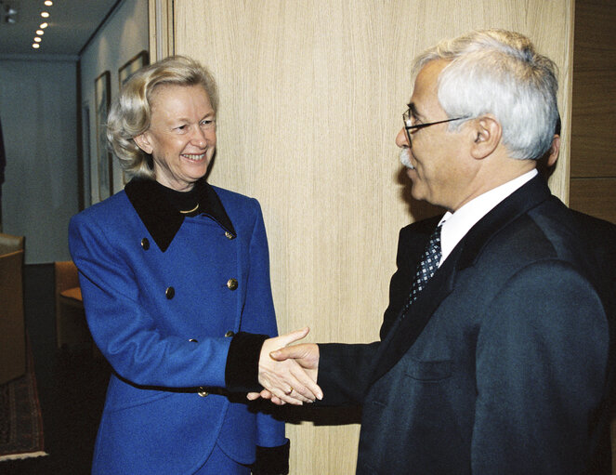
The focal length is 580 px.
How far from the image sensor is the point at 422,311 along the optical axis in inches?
49.9

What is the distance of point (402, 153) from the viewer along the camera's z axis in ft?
5.05

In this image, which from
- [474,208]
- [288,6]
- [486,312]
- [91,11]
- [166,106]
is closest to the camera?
[486,312]

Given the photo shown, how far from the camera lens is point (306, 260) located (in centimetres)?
208

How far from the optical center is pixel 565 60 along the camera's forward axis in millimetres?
2189

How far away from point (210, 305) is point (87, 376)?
368cm

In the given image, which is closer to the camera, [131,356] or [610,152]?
[131,356]

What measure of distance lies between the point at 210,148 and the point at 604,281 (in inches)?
43.4

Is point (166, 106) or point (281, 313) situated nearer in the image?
point (166, 106)

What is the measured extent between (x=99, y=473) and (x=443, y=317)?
109 cm

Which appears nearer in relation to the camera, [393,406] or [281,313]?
[393,406]

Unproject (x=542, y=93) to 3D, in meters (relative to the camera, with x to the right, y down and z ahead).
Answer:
(0.50, -0.31, 1.24)

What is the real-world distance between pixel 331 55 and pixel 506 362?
133 cm

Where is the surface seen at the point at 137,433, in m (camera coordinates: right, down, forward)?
(-0.47, 0.54, 1.60)

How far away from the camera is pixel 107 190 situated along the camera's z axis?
7828 millimetres

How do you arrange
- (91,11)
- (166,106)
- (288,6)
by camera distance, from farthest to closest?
(91,11), (288,6), (166,106)

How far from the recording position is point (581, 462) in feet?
3.47

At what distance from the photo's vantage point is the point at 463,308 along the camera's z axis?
1.20m

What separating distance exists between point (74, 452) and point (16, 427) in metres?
0.64

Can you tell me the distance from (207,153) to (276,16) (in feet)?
1.98

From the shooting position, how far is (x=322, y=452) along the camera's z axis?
214cm

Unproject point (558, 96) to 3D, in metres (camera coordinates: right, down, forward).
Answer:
(0.94, -0.53, 2.19)

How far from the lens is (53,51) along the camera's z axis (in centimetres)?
1052
